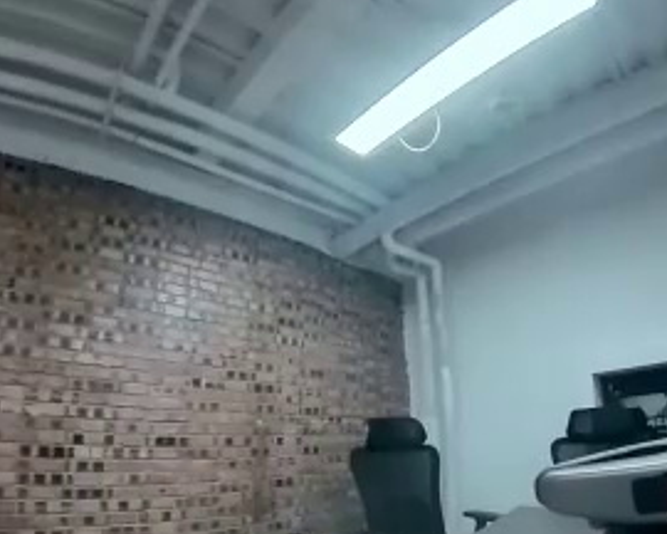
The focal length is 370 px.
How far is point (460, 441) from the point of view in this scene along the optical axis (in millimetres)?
2343

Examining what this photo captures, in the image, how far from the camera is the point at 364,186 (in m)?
2.428

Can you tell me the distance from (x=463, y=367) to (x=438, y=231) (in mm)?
960

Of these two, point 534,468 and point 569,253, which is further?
point 569,253

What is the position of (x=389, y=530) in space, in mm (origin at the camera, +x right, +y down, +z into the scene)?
(294, 1215, 1466)

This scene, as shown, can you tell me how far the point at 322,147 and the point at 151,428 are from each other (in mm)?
2059

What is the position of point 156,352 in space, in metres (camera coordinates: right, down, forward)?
(-0.864, 0.396, 1.659)

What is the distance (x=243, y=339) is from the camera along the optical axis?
2.024 m

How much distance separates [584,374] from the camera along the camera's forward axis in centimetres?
199.0

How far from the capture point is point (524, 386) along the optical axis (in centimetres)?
220.2

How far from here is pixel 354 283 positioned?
2.867 metres

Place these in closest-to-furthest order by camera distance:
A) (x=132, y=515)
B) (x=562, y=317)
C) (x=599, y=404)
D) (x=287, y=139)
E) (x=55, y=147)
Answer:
(x=132, y=515), (x=55, y=147), (x=599, y=404), (x=562, y=317), (x=287, y=139)

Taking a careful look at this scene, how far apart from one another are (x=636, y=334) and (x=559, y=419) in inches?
26.38

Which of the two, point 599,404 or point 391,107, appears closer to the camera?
point 391,107

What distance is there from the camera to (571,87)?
82.23 inches

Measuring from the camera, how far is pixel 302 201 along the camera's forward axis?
7.968ft

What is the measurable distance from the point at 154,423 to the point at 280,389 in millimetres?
776

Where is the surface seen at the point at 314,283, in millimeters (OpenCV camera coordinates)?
(-126, 108, 2581)

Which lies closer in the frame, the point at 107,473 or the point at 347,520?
the point at 107,473

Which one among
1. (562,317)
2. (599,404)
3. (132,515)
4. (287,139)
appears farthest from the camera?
(287,139)

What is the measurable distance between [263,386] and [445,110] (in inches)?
80.15

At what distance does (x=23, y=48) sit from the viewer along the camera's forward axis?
1204 millimetres

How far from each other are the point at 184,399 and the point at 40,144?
152.7cm
